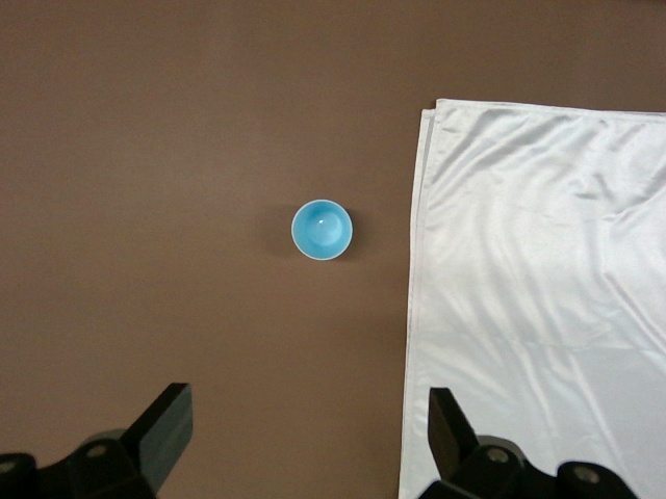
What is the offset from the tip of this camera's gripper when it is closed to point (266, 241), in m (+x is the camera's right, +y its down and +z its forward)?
(-0.092, -0.080, 0.432)

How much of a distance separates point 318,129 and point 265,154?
0.085m

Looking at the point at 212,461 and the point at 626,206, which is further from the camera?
the point at 212,461

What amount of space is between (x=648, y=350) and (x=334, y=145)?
0.561 m

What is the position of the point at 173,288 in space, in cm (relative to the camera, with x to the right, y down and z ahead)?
(-24.4, 5.2, 60.2)

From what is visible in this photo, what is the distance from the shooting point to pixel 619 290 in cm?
59.3

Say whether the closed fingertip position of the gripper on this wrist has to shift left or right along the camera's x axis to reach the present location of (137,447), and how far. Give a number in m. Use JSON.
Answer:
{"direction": "left", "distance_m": 0.046}

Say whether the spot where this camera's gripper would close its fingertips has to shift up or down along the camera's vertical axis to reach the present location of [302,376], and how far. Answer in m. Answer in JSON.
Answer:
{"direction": "down", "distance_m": 0.125}

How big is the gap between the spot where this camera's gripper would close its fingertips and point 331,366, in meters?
0.459

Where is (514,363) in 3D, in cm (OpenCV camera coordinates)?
(26.9, 16.5, 60.4)

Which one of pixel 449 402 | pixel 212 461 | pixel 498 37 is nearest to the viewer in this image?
pixel 449 402

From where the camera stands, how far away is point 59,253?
0.598m

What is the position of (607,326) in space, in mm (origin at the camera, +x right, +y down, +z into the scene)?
(405, 109, 598)

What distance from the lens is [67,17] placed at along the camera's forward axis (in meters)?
0.569

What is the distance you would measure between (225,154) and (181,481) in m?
0.513

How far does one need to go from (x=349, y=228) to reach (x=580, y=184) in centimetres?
34.6

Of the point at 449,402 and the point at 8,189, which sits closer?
the point at 449,402

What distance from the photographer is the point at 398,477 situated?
62.4 cm

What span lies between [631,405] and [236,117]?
0.731 meters

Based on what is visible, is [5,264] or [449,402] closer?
[449,402]

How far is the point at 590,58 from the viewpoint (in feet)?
1.859

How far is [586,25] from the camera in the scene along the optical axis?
56.3cm

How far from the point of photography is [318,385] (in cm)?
61.3

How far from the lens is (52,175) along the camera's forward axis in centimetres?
58.9

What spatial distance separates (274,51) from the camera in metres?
0.571

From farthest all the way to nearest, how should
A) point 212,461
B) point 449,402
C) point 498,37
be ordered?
1. point 212,461
2. point 498,37
3. point 449,402

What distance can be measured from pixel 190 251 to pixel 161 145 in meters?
0.160
